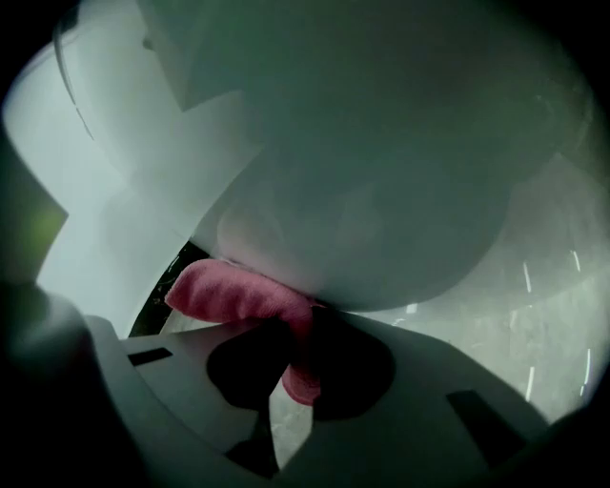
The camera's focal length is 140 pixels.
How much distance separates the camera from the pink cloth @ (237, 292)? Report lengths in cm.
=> 10.0 cm
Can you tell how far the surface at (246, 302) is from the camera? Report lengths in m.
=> 0.099 m
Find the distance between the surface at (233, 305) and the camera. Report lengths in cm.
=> 10.0 cm
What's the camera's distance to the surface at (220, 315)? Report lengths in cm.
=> 9.8 cm
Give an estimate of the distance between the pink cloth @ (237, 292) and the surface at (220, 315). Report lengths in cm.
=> 2.6 cm
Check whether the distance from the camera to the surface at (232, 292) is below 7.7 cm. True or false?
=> false
